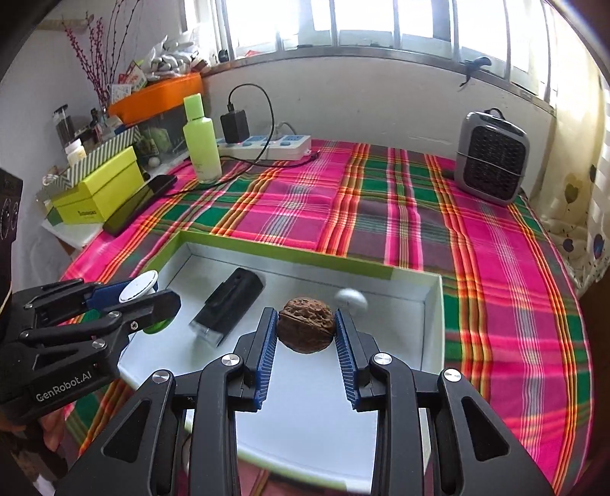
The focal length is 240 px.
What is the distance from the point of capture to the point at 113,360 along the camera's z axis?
7.0cm

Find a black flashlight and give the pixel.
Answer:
(229, 305)

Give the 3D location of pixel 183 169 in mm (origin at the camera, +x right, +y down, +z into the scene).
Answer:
(-258, -188, 439)

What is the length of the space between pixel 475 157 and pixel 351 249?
244 mm

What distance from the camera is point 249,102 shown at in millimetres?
519

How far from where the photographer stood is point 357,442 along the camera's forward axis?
0.110m

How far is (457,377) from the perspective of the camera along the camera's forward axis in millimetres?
62

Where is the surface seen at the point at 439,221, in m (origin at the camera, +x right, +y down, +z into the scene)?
(0.165, -0.042, 0.249)

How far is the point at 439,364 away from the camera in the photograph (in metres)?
0.111

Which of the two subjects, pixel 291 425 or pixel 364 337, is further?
pixel 291 425

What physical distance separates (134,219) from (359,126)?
51.2 centimetres

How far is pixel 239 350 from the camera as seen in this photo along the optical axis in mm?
87

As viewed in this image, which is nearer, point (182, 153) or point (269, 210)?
point (269, 210)

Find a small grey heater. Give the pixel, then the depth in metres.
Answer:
[492, 155], 0.230 metres

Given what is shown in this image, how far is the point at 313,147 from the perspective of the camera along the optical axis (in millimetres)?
434

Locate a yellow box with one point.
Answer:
[101, 191]

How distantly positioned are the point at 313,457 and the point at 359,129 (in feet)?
1.935

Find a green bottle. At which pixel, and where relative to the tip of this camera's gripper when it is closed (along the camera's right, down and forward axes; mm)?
(202,141), offset (-160, -218, 188)

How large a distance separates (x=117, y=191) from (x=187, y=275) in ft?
1.080

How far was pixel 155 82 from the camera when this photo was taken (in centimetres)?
34.6

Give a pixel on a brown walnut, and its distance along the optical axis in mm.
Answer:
(305, 324), 110 mm

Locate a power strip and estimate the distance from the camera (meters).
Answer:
[292, 150], 0.380 meters

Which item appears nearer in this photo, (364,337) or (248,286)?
(364,337)
